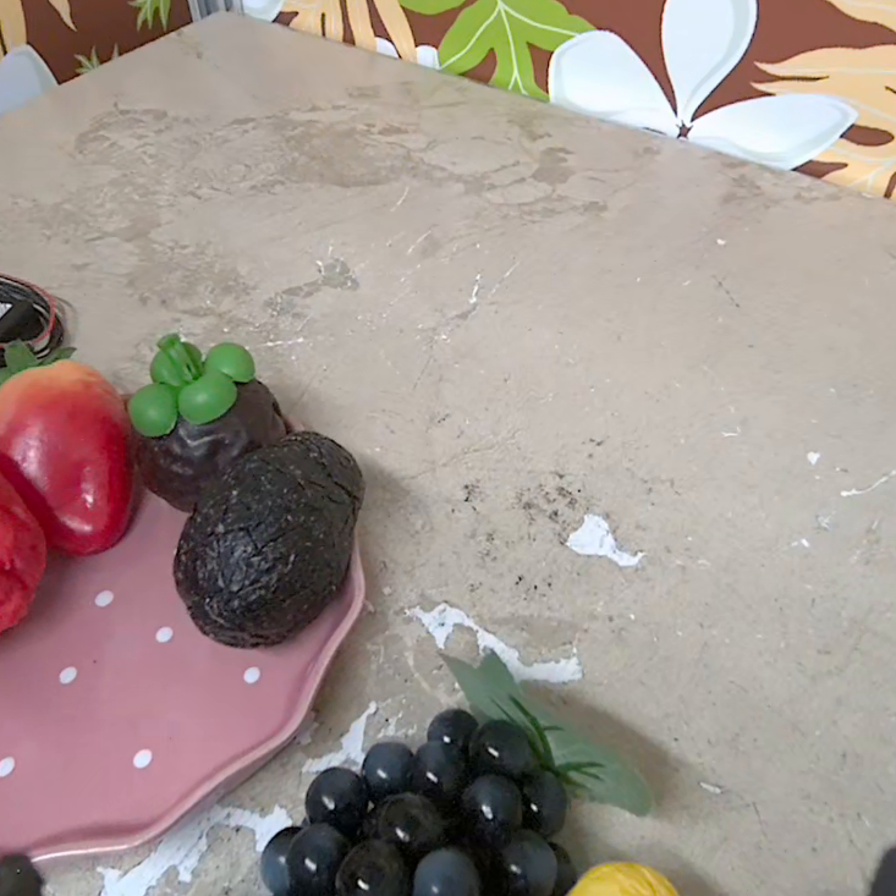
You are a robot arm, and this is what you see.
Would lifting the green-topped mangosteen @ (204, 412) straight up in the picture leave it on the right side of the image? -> No
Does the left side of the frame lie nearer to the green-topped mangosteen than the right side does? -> Yes
